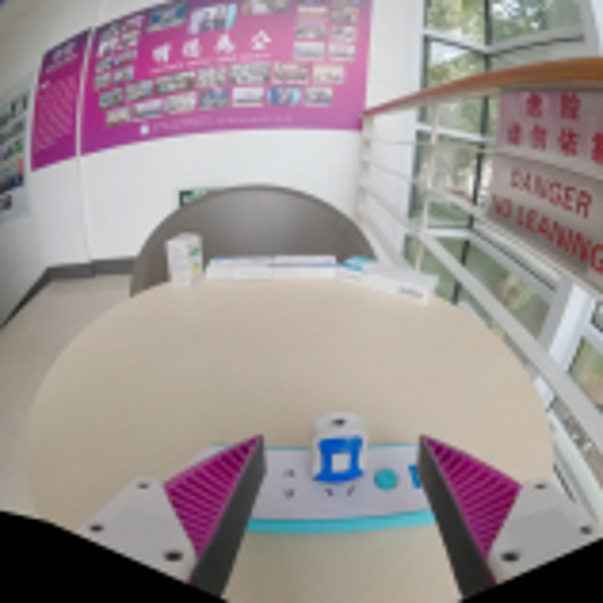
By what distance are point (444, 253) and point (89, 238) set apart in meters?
2.68

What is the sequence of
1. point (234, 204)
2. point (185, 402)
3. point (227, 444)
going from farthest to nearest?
1. point (234, 204)
2. point (185, 402)
3. point (227, 444)

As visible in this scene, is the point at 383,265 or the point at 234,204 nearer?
the point at 383,265

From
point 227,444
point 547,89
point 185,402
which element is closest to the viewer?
point 227,444

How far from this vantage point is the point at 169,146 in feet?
6.78

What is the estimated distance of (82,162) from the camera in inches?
80.14

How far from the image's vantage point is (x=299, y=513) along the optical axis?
0.18 m

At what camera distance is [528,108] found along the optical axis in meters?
0.43

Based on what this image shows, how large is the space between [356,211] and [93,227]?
213.1 cm

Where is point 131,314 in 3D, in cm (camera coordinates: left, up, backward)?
(25.4, -1.7, -45.0)

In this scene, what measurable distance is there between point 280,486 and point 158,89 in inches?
99.61

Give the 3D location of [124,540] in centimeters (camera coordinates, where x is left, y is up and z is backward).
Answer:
(5.7, -6.9, -6.8)

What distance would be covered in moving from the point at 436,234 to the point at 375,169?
0.69m

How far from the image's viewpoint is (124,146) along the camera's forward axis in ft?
6.65

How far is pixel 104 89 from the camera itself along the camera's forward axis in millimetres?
1757

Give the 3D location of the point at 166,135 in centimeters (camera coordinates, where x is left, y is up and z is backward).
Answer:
(99.8, 117.5, -202.1)

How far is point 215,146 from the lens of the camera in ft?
6.86

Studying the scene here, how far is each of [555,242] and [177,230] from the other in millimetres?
1075

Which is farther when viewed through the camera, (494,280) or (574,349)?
(494,280)

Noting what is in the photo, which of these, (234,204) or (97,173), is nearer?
(234,204)

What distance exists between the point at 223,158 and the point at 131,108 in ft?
2.86

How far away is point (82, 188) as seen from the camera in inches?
84.06

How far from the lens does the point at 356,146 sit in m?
2.10
